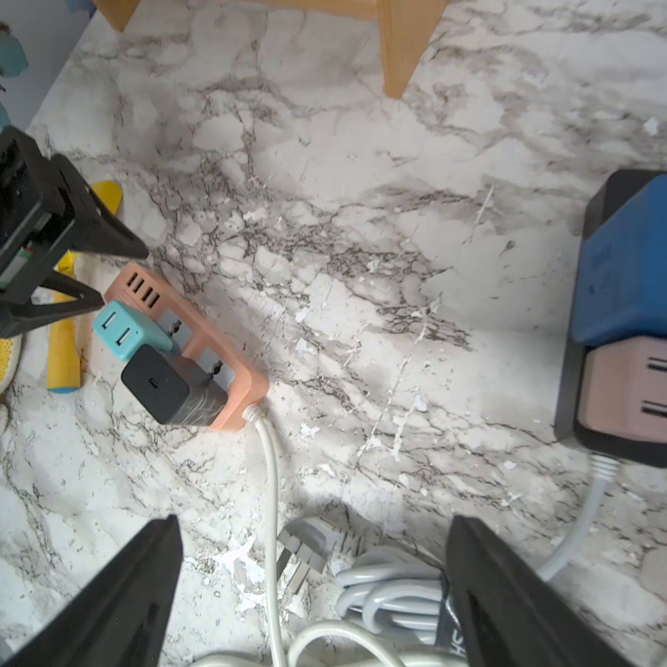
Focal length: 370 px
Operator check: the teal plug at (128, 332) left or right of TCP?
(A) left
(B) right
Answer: (A)
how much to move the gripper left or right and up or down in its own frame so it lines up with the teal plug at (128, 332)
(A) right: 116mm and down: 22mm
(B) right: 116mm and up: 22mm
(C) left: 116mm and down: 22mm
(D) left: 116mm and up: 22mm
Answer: (C)
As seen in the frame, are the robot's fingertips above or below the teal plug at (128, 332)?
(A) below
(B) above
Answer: (A)
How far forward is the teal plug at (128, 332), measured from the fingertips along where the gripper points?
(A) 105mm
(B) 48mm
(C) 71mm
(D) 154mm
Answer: (D)
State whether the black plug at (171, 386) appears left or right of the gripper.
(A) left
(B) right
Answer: (A)
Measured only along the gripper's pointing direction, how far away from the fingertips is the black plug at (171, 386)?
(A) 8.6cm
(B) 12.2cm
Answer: (B)
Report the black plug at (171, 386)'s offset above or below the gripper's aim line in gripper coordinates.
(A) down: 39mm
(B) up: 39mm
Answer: (A)
